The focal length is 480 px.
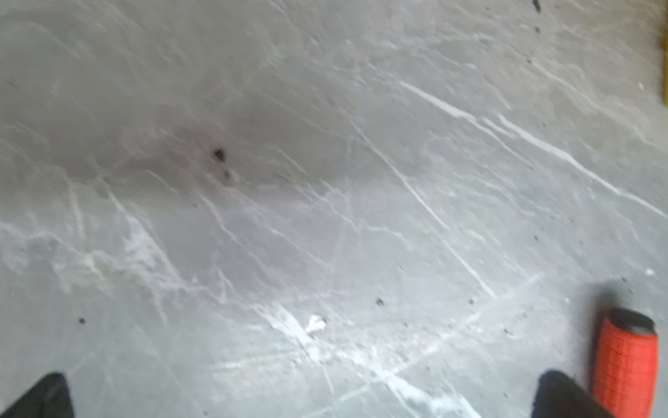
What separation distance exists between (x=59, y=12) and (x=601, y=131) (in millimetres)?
210

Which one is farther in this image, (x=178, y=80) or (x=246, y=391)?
(x=246, y=391)

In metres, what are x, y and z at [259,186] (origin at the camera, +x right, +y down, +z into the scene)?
(-0.028, -0.009, 0.179)

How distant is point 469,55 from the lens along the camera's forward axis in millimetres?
180

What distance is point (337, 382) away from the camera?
19.7cm

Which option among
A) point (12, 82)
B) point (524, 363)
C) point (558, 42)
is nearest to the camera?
point (12, 82)

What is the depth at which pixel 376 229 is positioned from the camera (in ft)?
0.62

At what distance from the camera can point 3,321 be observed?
17.6cm

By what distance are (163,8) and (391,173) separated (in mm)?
103

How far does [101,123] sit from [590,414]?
0.16 metres

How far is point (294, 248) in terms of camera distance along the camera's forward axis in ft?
0.61

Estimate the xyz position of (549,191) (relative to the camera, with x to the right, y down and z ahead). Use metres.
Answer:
(0.085, -0.008, 0.195)

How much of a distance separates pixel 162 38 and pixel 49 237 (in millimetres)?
79

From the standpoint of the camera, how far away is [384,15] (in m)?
0.17

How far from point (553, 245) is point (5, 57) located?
0.22 metres

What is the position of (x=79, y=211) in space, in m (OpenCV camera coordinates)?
(-0.093, 0.000, 0.172)

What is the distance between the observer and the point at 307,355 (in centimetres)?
19.3

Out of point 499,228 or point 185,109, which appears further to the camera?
point 499,228

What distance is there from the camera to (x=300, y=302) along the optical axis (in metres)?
0.19

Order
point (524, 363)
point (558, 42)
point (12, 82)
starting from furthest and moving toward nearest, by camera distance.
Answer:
point (524, 363), point (558, 42), point (12, 82)

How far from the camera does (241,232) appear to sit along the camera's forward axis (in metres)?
0.18

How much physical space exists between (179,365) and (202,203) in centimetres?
5.8
